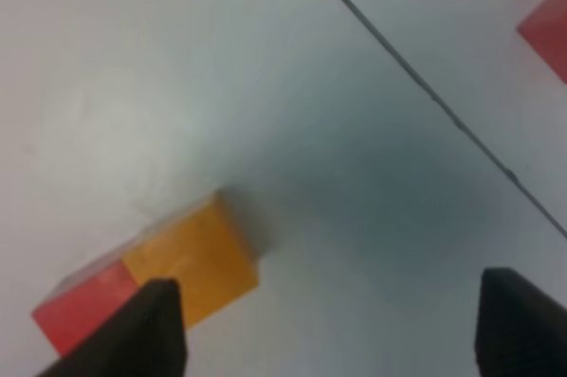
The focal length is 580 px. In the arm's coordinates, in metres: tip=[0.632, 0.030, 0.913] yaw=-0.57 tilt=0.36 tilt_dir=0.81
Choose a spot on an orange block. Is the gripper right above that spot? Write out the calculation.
Orange block: at (193, 264)
Where the gripper would land: (276, 206)
Gap right in the image ≈ -0.034 m
Gap up in the image ≈ -0.019 m
Image right, in the arm's axes = (cos(yaw), sin(yaw)) = (cos(-0.57), sin(-0.57)) = (0.842, -0.540)
Image up, in the arm's axes = (-sin(yaw), cos(yaw)) = (0.540, 0.842)
Move = gap right × image right + gap up × image up = -0.034 × (0.842, -0.540) + (-0.019) × (0.540, 0.842) = (-0.039, 0.002) m
New position = tip + move = (0.632, 0.030) + (-0.039, 0.002) = (0.593, 0.032) m
Length of the move = √((-0.039)² + 0.002²) = 0.039 m
Lined up (within 0.02 m)? 0.039 ≥ 0.02, so no
